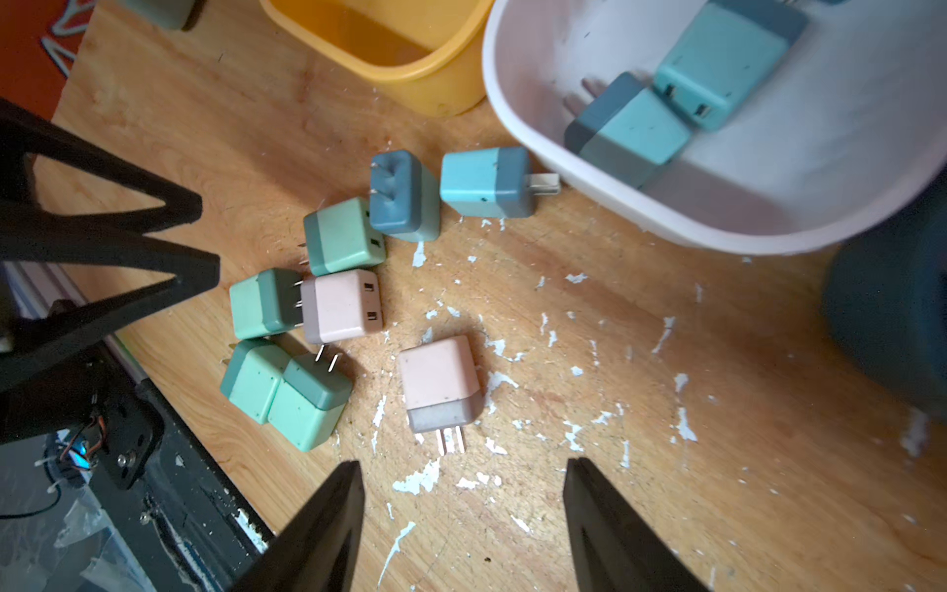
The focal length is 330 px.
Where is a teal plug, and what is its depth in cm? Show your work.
Position in the image: (313, 391)
Endpoints: (280, 382), (341, 412)
Span in the image = sqrt((341 - 280)^2 + (412 - 382)^2) = 68 px
Actual span: about 4.5 cm
Depth = focal length * actual span / span in the image = 330 * 4.5 / 68 = 21.8 cm
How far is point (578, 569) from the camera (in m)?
0.085
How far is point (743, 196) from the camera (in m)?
0.168
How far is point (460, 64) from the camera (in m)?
0.168
